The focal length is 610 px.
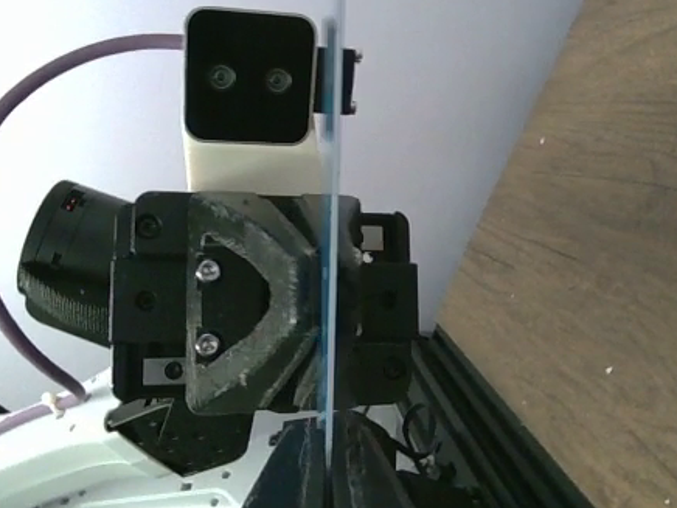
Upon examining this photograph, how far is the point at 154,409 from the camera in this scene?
0.313 meters

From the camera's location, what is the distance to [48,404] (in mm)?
380

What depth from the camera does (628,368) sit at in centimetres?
36.3

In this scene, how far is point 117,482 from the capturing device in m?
0.415

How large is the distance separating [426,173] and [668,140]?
0.307 meters

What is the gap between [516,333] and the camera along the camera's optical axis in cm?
49.1

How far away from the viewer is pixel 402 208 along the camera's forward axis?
2.277ft

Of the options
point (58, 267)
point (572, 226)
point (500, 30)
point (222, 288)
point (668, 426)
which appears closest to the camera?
point (222, 288)

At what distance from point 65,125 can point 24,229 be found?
124mm

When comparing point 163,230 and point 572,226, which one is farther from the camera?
point 572,226

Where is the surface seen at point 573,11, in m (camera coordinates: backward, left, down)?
(-0.662, -0.257, -0.265)

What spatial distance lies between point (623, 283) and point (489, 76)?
0.349 metres

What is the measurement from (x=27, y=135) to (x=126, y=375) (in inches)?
20.27

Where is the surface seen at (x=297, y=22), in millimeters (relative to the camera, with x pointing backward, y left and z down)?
(-193, 13, -75)

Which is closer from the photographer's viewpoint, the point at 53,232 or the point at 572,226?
the point at 53,232

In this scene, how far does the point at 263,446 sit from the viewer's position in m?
0.401

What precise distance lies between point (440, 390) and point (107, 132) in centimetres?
42.4

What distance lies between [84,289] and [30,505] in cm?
23.5

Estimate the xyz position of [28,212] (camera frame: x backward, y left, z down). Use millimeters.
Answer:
(-635, 332, -45)

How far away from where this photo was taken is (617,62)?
49.7 cm

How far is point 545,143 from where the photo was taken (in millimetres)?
560

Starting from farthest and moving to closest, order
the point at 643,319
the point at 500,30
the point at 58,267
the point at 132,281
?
the point at 500,30
the point at 643,319
the point at 58,267
the point at 132,281
